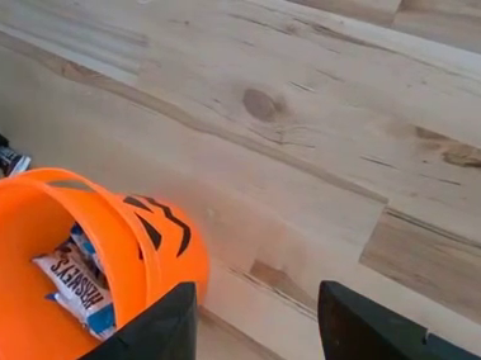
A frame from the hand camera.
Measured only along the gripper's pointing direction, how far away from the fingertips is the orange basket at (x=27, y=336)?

15.0 centimeters

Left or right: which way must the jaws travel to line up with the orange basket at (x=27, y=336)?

Left

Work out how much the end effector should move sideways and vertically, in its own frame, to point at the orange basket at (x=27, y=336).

Left: 15.1 centimeters, down: 11.9 centimeters

